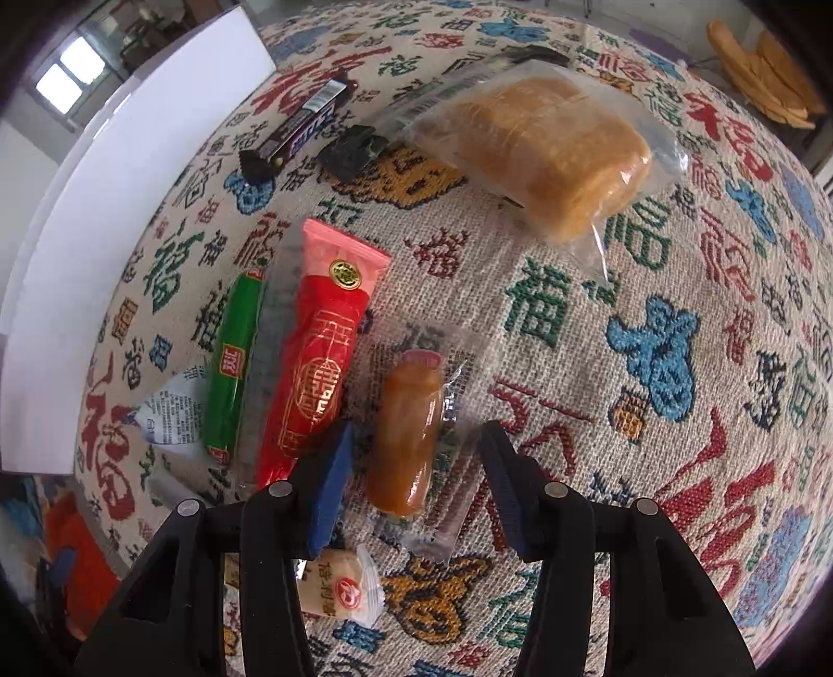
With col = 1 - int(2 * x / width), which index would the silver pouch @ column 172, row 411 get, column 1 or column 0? column 1
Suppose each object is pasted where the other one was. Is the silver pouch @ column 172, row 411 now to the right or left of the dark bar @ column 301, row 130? right
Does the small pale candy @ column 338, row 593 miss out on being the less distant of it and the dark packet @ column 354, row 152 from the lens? no
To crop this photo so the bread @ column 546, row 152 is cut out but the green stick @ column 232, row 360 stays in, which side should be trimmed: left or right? right
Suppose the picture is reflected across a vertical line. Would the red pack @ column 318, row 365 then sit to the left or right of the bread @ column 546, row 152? right
